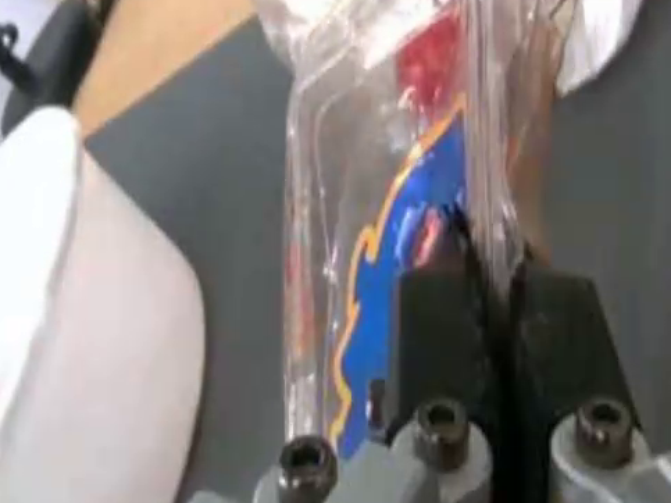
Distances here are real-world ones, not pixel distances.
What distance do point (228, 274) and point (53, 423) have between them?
116mm

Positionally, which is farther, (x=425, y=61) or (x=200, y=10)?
(x=200, y=10)

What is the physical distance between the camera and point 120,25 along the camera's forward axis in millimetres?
718

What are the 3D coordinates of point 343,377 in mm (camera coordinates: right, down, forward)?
(2, 21, 155)

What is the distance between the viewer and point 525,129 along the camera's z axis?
0.136 meters

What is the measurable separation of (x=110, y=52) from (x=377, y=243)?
617 millimetres

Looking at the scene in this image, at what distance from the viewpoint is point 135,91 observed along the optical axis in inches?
23.45

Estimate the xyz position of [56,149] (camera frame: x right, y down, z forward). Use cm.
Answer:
(-13.1, -3.7, 34.2)

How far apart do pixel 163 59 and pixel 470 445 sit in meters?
0.529

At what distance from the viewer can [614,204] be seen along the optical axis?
213 mm

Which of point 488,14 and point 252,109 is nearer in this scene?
point 488,14

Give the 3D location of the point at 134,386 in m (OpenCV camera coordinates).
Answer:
(-0.085, 0.044, 0.305)

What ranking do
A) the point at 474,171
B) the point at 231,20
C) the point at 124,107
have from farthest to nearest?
the point at 124,107, the point at 231,20, the point at 474,171

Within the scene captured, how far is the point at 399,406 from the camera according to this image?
9.9 centimetres

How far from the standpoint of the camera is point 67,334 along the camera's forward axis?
0.277 meters

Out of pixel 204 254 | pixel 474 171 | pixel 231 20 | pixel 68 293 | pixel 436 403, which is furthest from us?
pixel 231 20

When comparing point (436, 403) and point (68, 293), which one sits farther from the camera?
point (68, 293)

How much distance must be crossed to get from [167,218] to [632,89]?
0.309m

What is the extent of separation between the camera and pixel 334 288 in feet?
0.537

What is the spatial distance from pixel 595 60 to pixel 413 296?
0.145 m

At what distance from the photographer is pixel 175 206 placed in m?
0.447

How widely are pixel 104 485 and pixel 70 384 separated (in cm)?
3.7

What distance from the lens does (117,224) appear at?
1.074 feet
